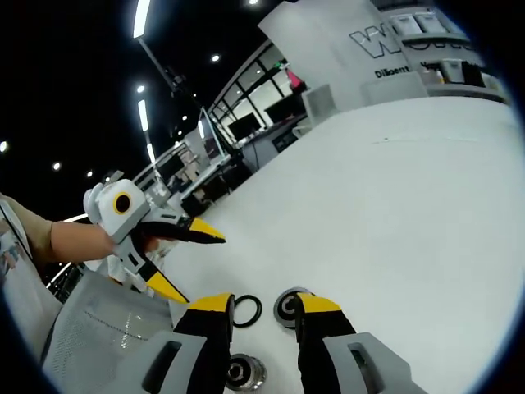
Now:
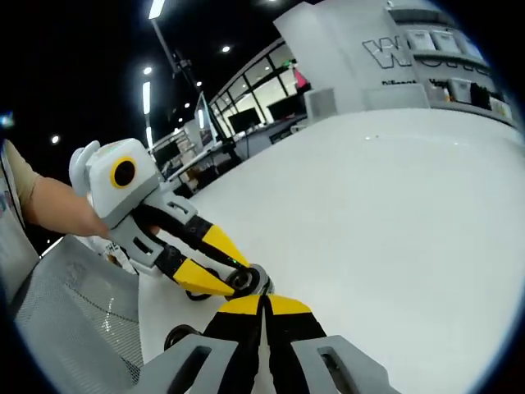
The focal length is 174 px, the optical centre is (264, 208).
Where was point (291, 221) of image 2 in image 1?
[316, 239]
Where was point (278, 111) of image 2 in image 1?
[276, 113]
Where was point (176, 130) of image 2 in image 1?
[177, 143]
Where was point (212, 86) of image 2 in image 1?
[207, 96]
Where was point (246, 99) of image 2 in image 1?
[242, 105]
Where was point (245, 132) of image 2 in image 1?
[247, 138]
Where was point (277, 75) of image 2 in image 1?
[270, 78]
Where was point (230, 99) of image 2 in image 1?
[226, 107]
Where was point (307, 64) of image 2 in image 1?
[298, 63]
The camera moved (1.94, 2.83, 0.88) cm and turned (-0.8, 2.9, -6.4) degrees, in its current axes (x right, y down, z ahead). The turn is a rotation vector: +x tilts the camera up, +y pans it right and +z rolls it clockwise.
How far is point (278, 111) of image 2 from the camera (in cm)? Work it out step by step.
In image 1: (276, 113)
Lens distortion: too large to triangulate
Depth by eye ≈ 285.0 cm
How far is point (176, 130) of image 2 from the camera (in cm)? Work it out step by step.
In image 1: (177, 143)
Lens distortion: too large to triangulate
Depth by eye ≈ 408.2 cm
